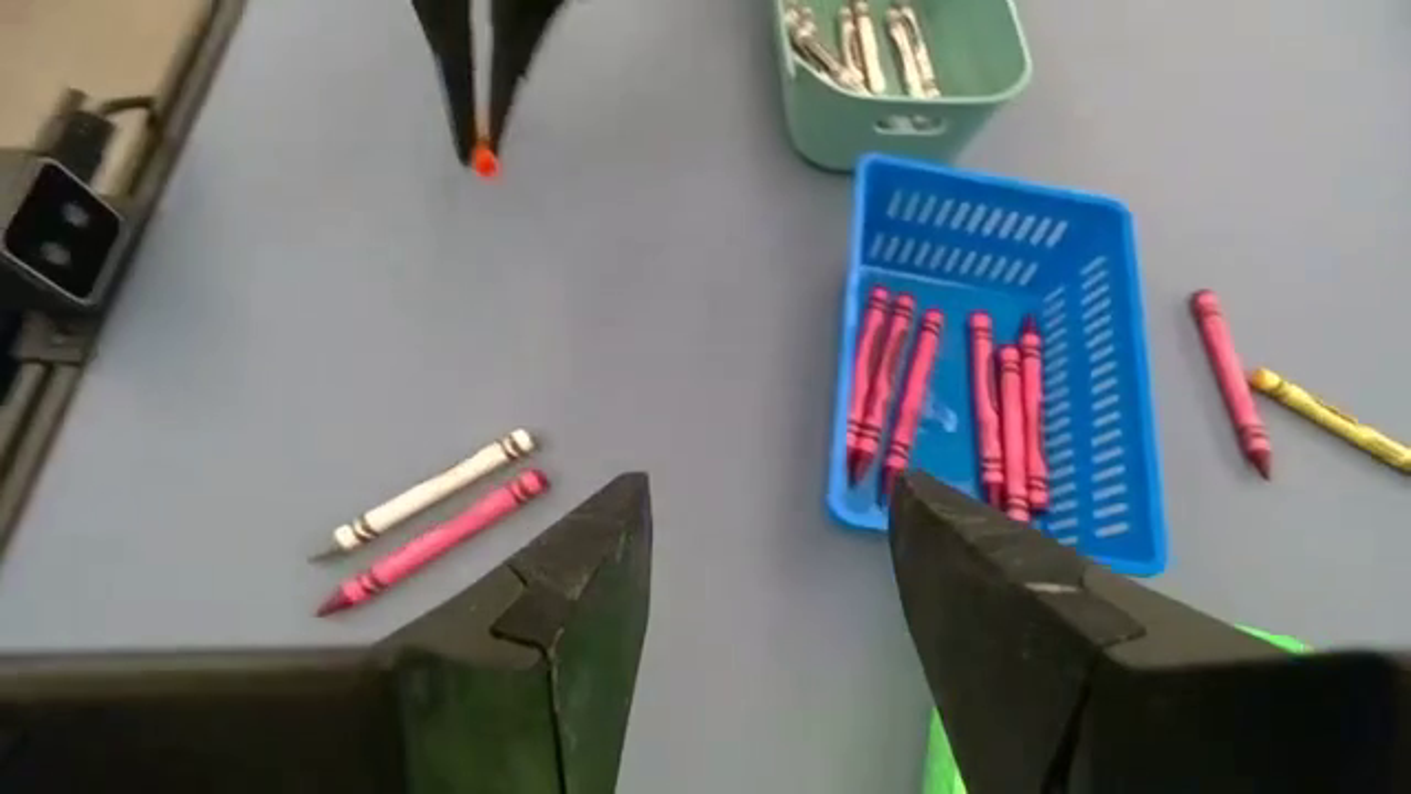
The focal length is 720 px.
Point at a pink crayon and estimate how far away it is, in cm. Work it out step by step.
Location: (512, 495)
Endpoints: (318, 614), (544, 476)
Span in pixels = √((544 - 318)² + (614 - 476)²) = 265 px
Real span ≈ 9.1 cm
Depth = focal length × real span / span in pixels = 720 × 9.1 / 265 = 24.7 cm
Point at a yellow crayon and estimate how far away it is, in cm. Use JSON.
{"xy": [1390, 451], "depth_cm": 31.2}
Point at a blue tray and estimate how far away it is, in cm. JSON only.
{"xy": [977, 241], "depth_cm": 31.1}
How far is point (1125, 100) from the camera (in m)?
0.395
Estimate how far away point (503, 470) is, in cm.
28.1
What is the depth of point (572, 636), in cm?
6.5
